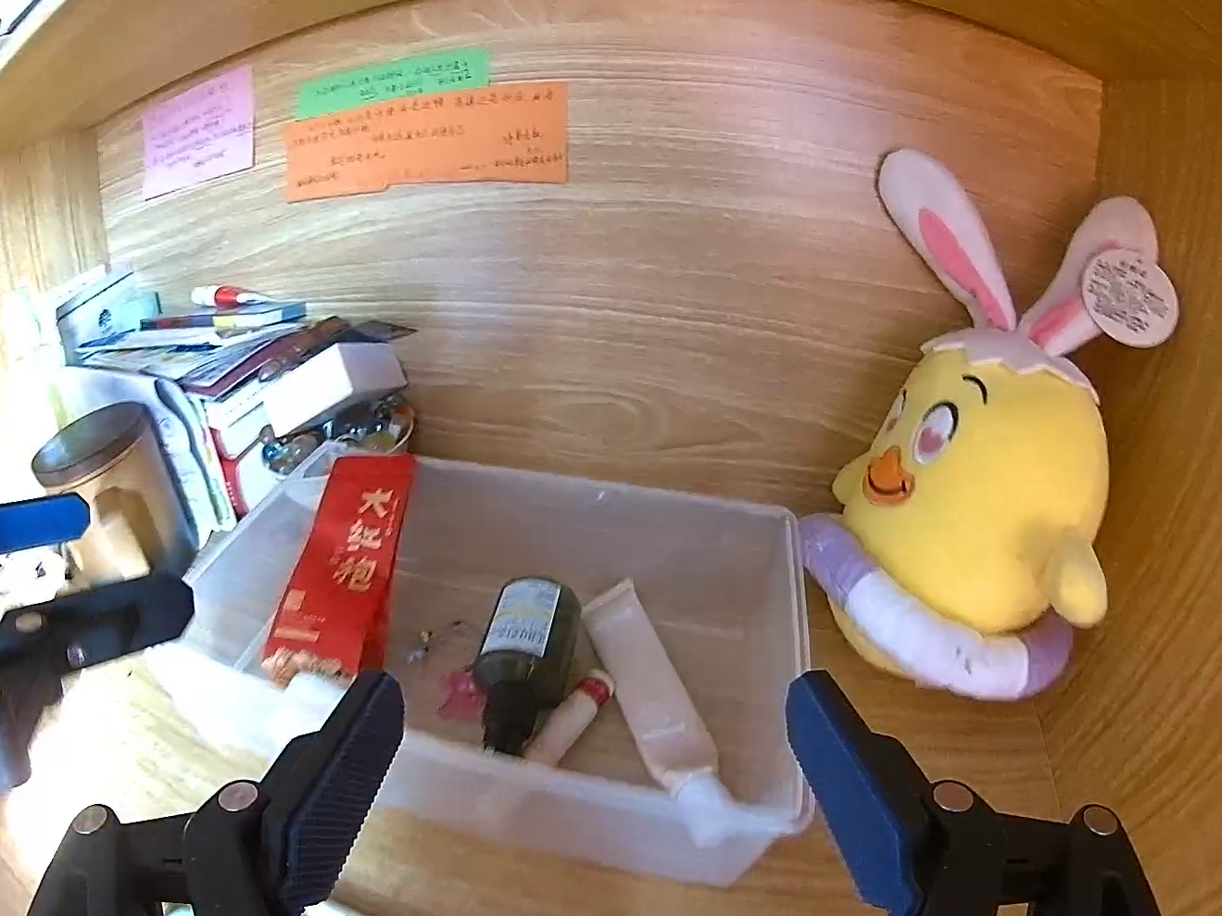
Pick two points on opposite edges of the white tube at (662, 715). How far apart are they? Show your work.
True size ~ 2.9 cm
Endpoints: (632, 731), (691, 701)
Size in the image = sqrt((691 - 632)**2 + (731 - 701)**2) = 66 px
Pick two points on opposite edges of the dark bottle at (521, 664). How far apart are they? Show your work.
True size ~ 3.9 cm
Endpoints: (478, 655), (567, 675)
Size in the image = sqrt((567 - 478)**2 + (675 - 655)**2) = 91 px
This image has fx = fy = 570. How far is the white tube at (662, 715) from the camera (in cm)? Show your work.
Distance from the camera = focal length * true size / size in the image = 570 * 2.9 / 66 = 25.0 cm
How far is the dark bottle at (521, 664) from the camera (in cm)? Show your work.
Distance from the camera = focal length * true size / size in the image = 570 * 3.9 / 91 = 24.4 cm
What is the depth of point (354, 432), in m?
0.352
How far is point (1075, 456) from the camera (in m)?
0.170
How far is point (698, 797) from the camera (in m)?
0.204
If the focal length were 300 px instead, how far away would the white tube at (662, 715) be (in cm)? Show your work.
Distance from the camera = focal length * true size / size in the image = 300 * 2.9 / 66 = 13.2 cm
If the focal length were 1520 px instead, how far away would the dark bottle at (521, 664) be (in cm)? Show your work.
Distance from the camera = focal length * true size / size in the image = 1520 * 3.9 / 91 = 65.1 cm
